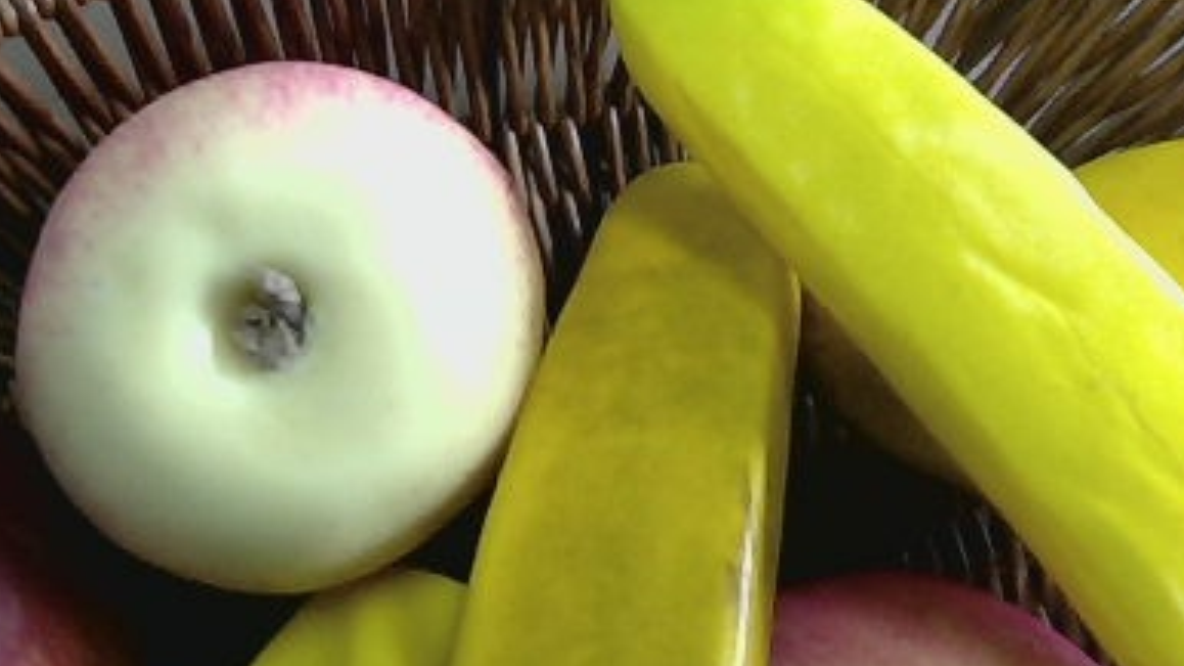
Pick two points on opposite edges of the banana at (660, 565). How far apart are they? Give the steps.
Physical span ≈ 3.8 cm
Endpoints: (479, 547), (771, 577)
Apparent span = √((771 − 479)² + (577 − 547)²) = 294 px
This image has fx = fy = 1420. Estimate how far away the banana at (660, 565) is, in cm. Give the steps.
Distance = focal length × physical span / apparent span = 1420 × 3.8 / 294 = 18.4 cm
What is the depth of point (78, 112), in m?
0.244
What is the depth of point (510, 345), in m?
0.198
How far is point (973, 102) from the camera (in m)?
0.193
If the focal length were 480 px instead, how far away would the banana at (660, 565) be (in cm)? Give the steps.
Distance = focal length × physical span / apparent span = 480 × 3.8 / 294 = 6.2 cm
